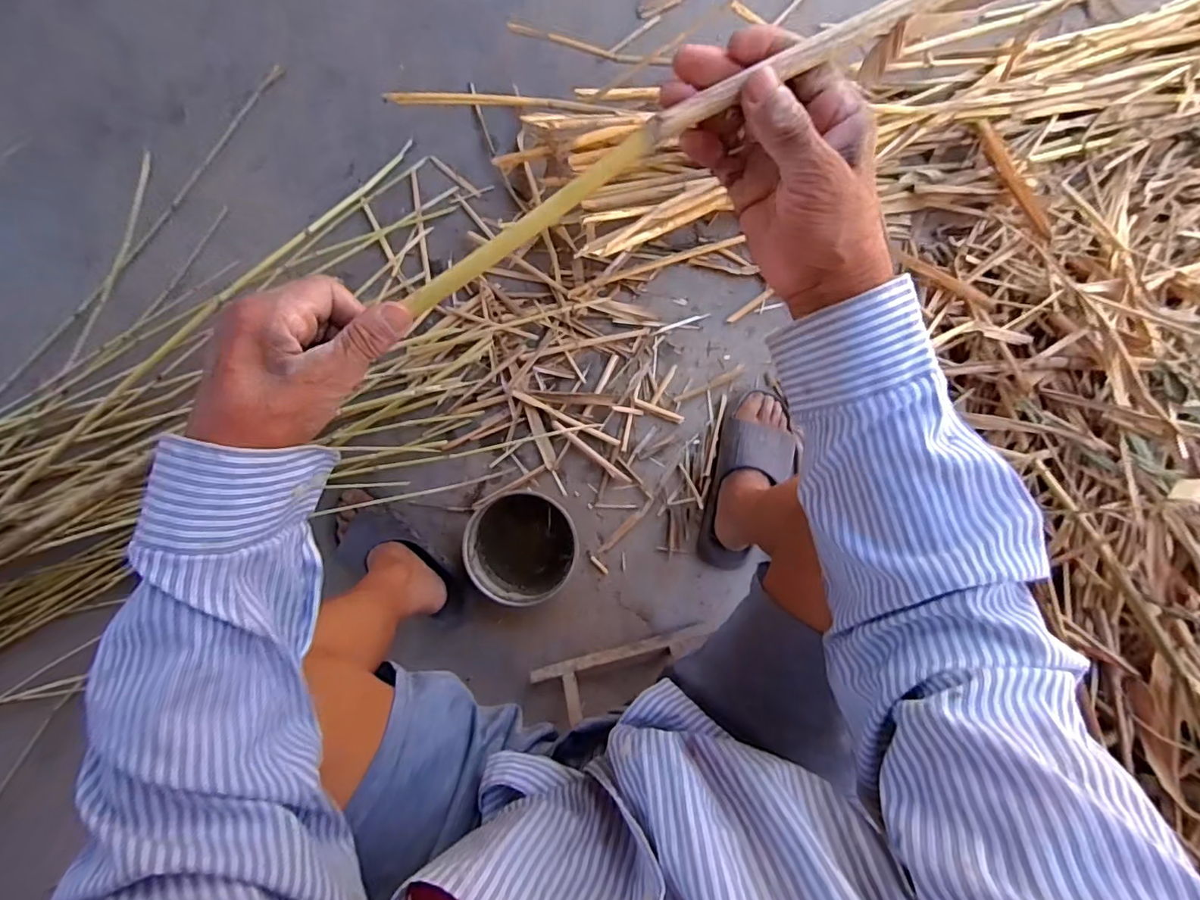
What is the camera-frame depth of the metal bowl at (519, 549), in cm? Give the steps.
Opposite edges: (519, 490), (519, 608)
Actual size across the view: about 17.4 cm
Apparent size = 608 - 490 = 118 px
Focal length: about 550 px
Depth = focal length * actual size / apparent size = 550 * 17.4 / 118 = 81.1 cm
